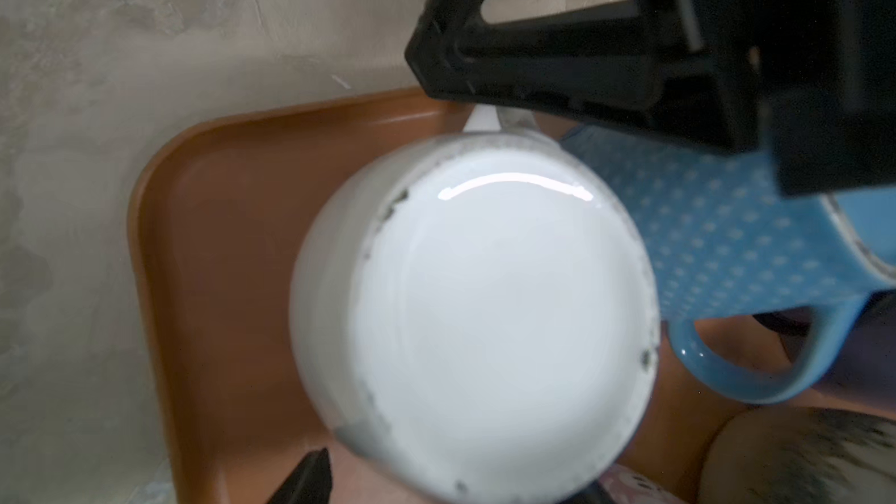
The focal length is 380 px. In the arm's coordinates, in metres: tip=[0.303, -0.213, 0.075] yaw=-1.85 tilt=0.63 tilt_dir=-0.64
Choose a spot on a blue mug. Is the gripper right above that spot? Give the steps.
Blue mug: pixel (749, 251)
Spot straight below the gripper: (399, 374)
Offset right in the picture ≈ 0.070 m
Offset up in the picture ≈ 0.042 m
Picture right, in the arm's axes = (cos(yaw), sin(yaw)) = (cos(-1.85), sin(-1.85)) = (-0.276, -0.961)
Picture up, in the arm's axes = (-sin(yaw), cos(yaw)) = (0.961, -0.276)
Move = offset right * picture right + offset up * picture up = 0.070 * (-0.276, -0.961) + 0.042 * (0.961, -0.276) = (0.021, -0.079) m
Goal = tip + move = (0.303, -0.213) + (0.021, -0.079) = (0.324, -0.292) m
Length of the move = sqrt(0.021^2 + (-0.079)^2) = 0.082 m
Lined up (within 0.02 m)? 0.082 >= 0.02, so no
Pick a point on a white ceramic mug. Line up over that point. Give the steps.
White ceramic mug: pixel (476, 314)
Spot straight below the gripper: (399, 374)
Offset right in the picture ≈ -0.002 m
Offset up in the picture ≈ 0.032 m
Picture right, in the arm's axes = (cos(yaw), sin(yaw)) = (cos(-1.85), sin(-1.85)) = (-0.276, -0.961)
Picture up, in the arm's axes = (-sin(yaw), cos(yaw)) = (0.961, -0.276)
Move = offset right * picture right + offset up * picture up = -0.002 * (-0.276, -0.961) + 0.032 * (0.961, -0.276) = (0.031, -0.007) m
Goal = tip + move = (0.303, -0.213) + (0.031, -0.007) = (0.334, -0.220) m
Length of the move = sqrt(0.031^2 + (-0.007)^2) = 0.032 m
Lined up before moving (within 0.02 m)? 0.032 >= 0.02, so no
